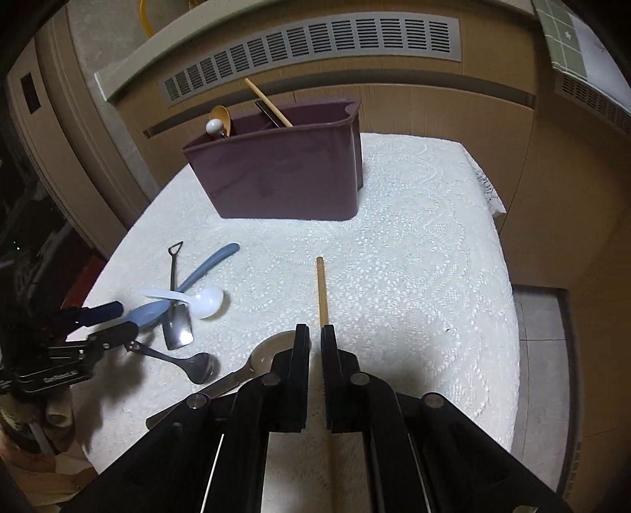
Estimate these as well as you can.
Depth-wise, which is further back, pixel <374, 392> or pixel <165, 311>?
pixel <165, 311>
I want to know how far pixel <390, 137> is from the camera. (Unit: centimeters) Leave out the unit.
35.4
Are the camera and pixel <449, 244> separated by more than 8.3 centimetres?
Yep
